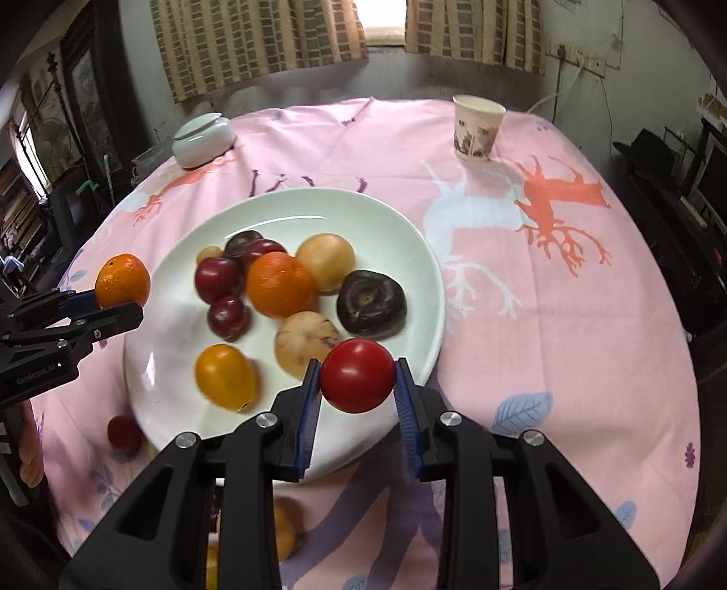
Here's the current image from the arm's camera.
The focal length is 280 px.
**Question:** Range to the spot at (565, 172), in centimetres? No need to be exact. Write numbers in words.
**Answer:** twenty-eight centimetres

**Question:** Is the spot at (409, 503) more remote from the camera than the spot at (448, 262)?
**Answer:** no

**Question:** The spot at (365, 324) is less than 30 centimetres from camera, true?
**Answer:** yes

